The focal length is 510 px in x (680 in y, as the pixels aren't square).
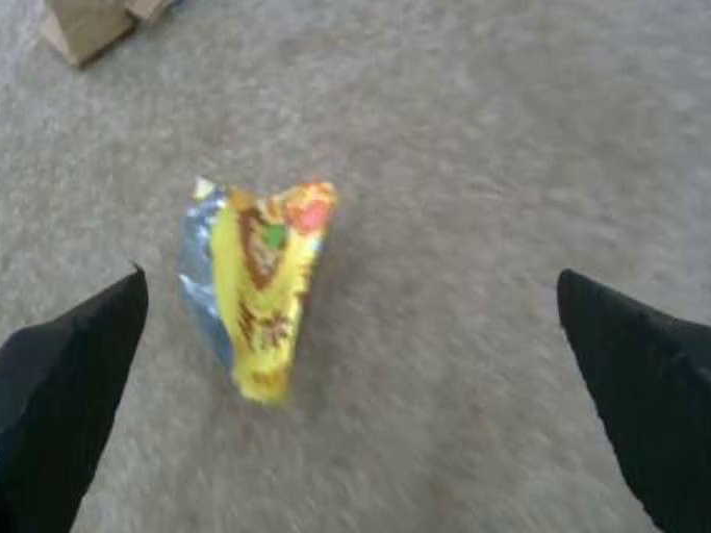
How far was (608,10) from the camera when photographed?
12.85 inches

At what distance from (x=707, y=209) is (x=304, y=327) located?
0.670 feet

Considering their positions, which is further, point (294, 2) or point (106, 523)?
point (294, 2)

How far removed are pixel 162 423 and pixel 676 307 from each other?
0.24m

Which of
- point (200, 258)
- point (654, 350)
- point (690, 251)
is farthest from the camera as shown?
point (690, 251)

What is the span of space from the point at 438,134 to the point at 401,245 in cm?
6.0

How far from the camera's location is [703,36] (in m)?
0.31

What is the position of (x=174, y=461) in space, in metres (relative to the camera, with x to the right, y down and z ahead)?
(-0.080, 0.064, 0.213)

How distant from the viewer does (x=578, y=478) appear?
21.0 cm

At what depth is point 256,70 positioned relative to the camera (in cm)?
31.2

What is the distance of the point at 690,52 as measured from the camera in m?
0.31

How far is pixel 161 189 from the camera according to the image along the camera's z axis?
275mm

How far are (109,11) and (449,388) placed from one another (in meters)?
0.28

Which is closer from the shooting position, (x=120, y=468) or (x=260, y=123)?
(x=120, y=468)

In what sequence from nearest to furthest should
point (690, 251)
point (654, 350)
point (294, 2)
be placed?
1. point (654, 350)
2. point (690, 251)
3. point (294, 2)

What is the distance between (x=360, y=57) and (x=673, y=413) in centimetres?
25.6

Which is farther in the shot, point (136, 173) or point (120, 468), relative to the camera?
point (136, 173)

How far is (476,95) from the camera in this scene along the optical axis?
29.9 centimetres

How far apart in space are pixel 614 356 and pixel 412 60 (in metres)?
0.23

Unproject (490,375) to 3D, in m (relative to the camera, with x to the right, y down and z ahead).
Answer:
(0.060, 0.036, 0.229)

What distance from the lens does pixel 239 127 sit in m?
0.29

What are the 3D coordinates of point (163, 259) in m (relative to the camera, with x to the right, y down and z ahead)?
(-0.100, -0.003, 0.256)

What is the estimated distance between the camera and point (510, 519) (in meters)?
0.20
